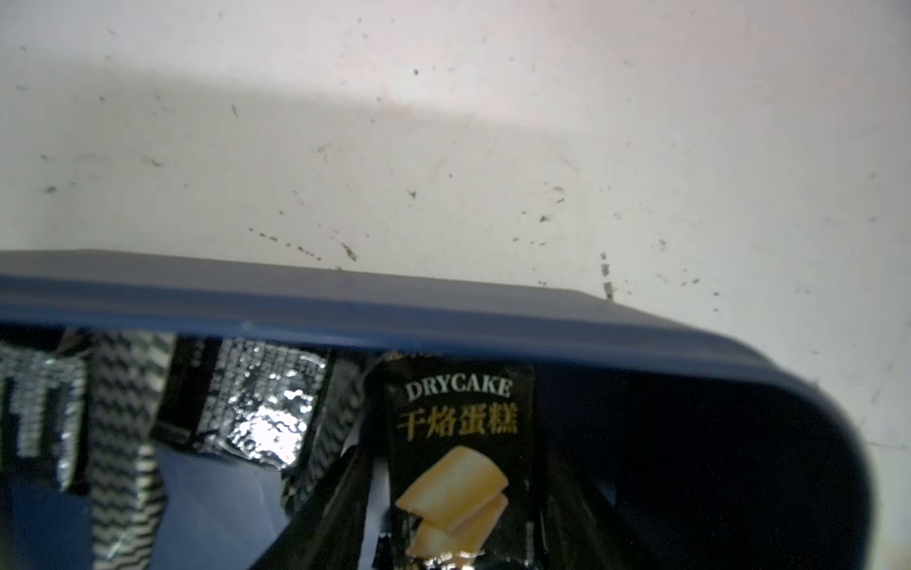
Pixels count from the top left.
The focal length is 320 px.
Operator: Q: Based on the wrist camera image, which vertical direction must the end effector shift to point directly at the black packet near [460, 424]?
Robot: Move up in the image.
Operator: How far does the black packet near [460, 424] sit to either side of the jaws?
Robot: 0.2 cm right.
